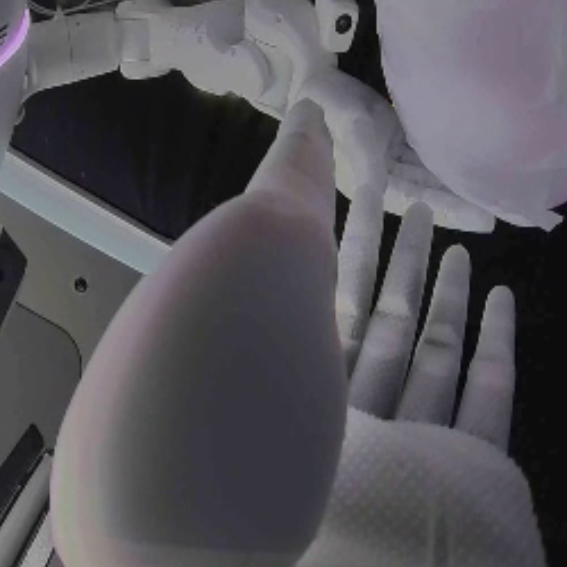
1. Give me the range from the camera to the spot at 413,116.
167 mm
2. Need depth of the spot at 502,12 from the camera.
91 mm
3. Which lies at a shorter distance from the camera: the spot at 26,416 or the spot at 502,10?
the spot at 502,10
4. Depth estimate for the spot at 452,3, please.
105 mm
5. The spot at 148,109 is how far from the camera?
1250 mm
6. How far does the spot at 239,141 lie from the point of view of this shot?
1374 mm
